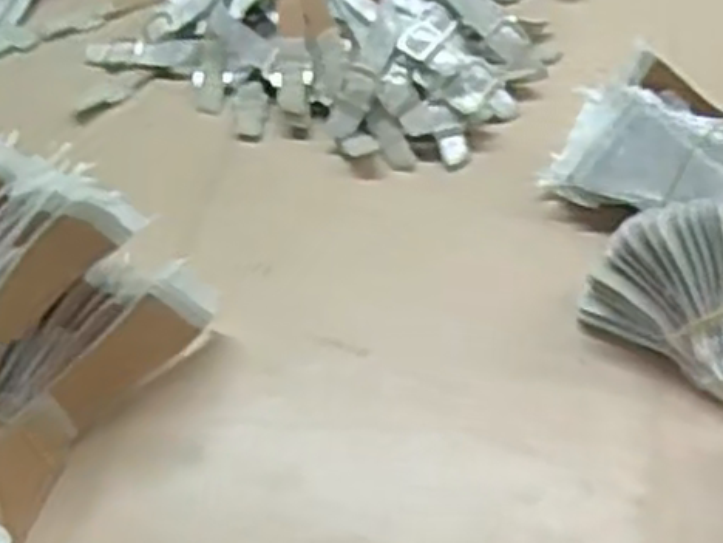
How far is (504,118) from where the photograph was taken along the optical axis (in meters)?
0.743

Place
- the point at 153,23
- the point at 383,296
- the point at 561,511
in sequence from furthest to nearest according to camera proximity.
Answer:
the point at 153,23, the point at 383,296, the point at 561,511

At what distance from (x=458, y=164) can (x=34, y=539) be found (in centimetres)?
33.9

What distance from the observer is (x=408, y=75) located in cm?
72.5

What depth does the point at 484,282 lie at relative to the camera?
2.133 ft

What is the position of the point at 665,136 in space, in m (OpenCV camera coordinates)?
(0.174, -0.077, 0.636)

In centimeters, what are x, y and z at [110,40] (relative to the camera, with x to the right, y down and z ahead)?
(-18.1, -16.6, 83.7)

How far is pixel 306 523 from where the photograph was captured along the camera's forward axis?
536 millimetres

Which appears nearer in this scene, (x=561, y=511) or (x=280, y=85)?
(x=561, y=511)

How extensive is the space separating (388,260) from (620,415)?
17.7cm

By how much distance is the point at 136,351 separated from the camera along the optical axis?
1.976 feet

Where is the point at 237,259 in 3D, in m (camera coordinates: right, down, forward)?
(-0.075, -0.007, 0.685)

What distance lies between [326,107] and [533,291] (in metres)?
0.200

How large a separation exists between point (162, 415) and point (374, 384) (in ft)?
0.368

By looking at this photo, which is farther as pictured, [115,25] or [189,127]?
[115,25]

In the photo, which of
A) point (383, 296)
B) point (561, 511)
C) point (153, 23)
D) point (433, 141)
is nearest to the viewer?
point (561, 511)

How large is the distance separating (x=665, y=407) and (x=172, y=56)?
43.9cm

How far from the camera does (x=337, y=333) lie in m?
0.631

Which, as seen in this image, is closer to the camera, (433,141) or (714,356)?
(714,356)

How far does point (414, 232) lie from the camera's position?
2.261 feet

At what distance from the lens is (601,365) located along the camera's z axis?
590 millimetres

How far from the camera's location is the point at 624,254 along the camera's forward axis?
0.587m

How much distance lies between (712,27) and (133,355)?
1.569 feet
